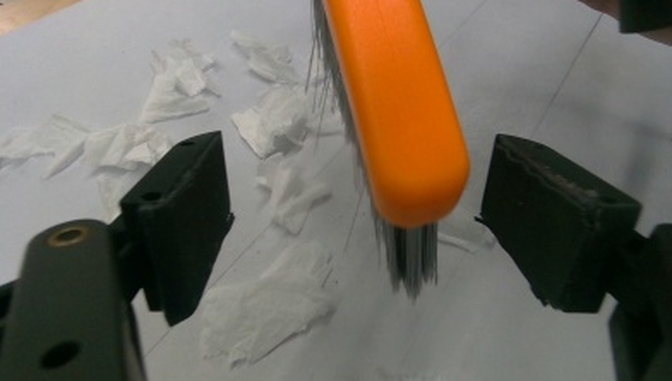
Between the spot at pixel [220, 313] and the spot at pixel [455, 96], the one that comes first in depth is the spot at pixel [220, 313].
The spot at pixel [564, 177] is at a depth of 8.3 centimeters.
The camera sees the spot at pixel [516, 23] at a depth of 31.2 centimeters.
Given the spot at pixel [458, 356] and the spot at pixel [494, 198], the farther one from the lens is the spot at pixel [458, 356].
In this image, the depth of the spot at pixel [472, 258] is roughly 18.8 centimeters.
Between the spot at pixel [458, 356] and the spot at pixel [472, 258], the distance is 4.9 centimeters.
